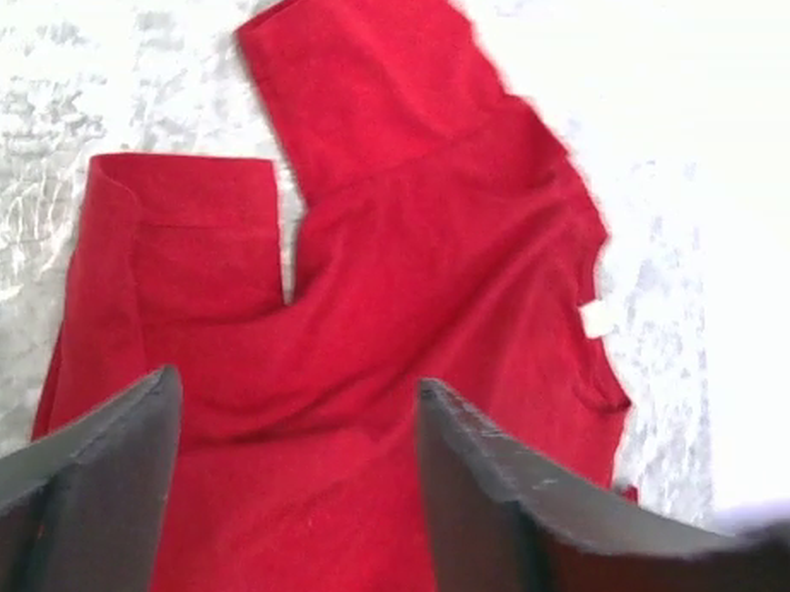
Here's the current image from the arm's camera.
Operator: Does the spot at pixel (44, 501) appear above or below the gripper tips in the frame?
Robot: Below.
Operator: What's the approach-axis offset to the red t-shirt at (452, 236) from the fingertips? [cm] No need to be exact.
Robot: Approx. 24 cm.
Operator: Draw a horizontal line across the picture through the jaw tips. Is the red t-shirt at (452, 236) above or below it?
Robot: Above.
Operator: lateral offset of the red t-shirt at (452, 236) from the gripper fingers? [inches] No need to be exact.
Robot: Right: 3 in.
